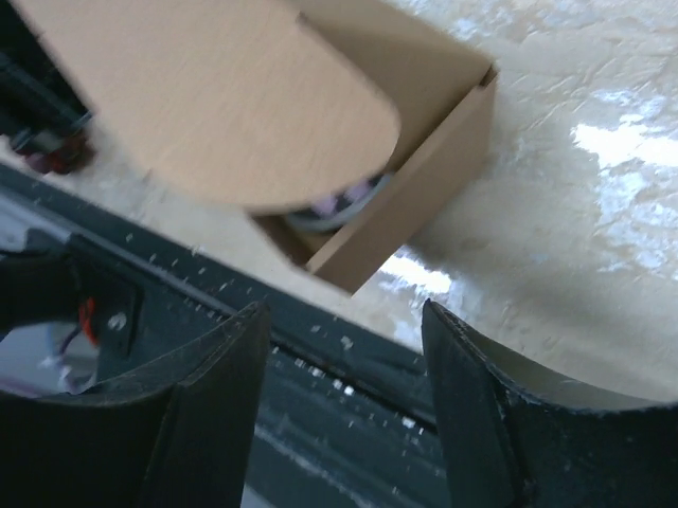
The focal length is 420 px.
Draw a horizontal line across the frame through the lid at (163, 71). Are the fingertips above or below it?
Below
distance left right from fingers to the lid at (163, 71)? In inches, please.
Left 1.5 inches
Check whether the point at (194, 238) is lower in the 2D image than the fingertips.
No
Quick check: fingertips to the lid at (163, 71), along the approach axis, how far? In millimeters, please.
8 millimeters
